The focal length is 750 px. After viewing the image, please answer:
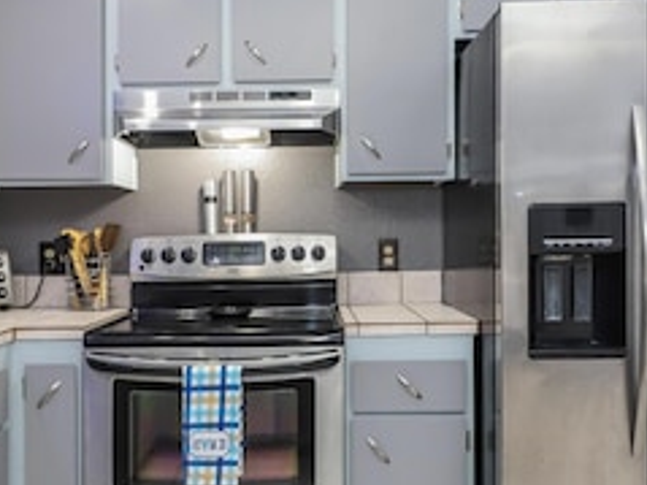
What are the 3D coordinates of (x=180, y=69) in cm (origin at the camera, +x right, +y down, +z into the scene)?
(-49, -59, 257)

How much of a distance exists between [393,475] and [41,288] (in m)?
1.53

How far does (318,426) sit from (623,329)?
2.90 feet

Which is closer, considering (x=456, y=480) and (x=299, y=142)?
(x=456, y=480)

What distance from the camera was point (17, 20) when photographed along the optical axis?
2569 mm

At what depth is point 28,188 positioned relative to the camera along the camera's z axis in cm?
282

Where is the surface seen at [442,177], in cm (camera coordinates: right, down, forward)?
(41, -23, 265)

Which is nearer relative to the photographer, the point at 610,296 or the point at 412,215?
the point at 610,296

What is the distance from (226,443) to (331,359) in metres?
0.38

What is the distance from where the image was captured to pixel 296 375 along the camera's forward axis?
2141 mm

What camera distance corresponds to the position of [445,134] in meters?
2.61

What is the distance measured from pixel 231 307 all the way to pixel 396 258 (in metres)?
0.72

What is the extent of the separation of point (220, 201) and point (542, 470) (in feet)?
4.82

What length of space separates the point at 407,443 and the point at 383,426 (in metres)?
0.09

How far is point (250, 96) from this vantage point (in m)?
2.51

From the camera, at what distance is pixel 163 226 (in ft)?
9.55

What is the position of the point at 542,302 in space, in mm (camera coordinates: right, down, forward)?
(588, 161, 2043)

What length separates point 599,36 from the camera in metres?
1.99

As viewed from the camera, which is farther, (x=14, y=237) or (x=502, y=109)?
(x=14, y=237)

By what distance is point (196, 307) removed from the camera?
2542 mm

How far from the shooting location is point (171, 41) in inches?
101
